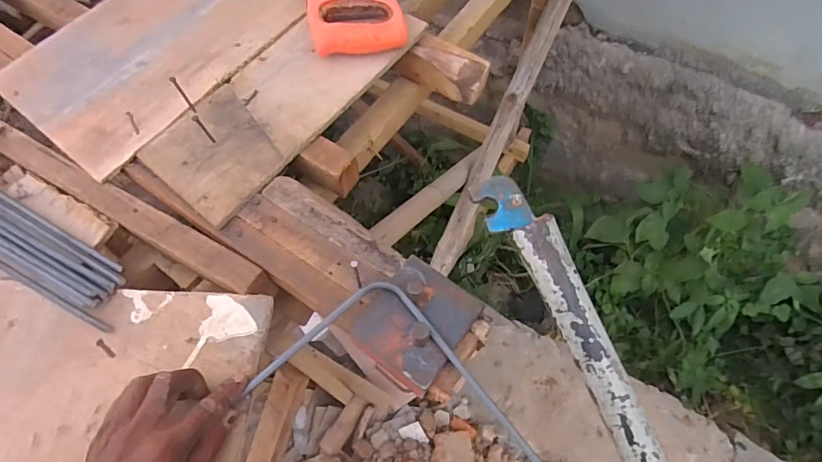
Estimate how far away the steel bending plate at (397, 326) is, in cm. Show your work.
Endpoints: (454, 284), (386, 376)
True span ~ 10.5 cm
Span in the image = sqrt((454 - 386)**2 + (376 - 284)**2) = 114 px
Focal length ~ 470 px
Depth = focal length * true span / span in the image = 470 * 10.5 / 114 = 43.3 cm
